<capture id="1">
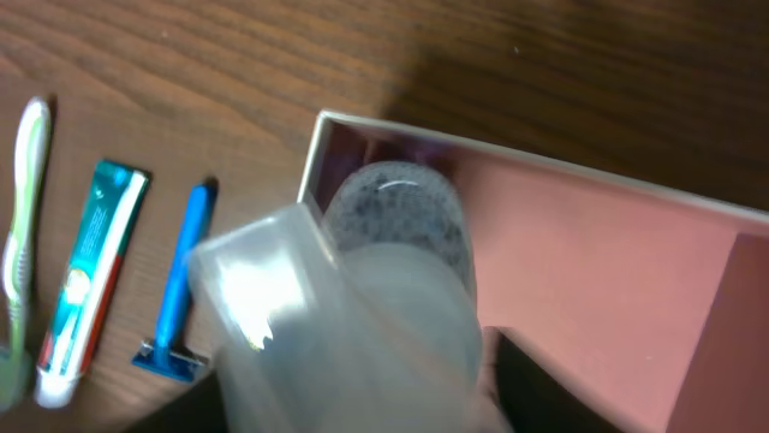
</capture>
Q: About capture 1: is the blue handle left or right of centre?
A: left
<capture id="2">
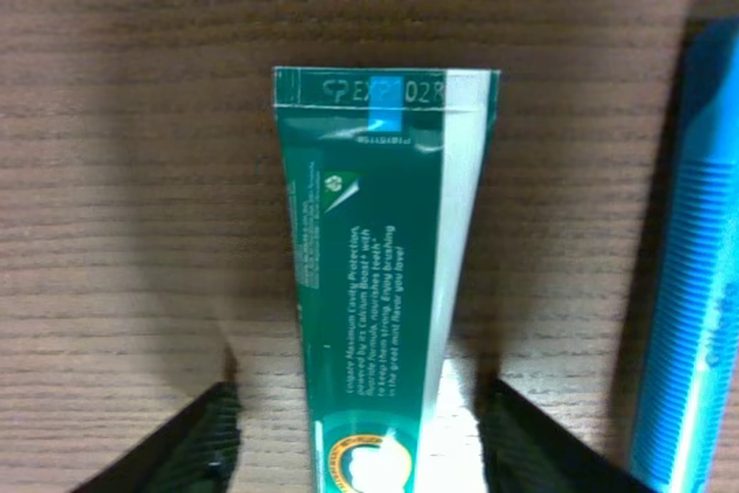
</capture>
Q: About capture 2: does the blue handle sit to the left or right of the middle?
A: right
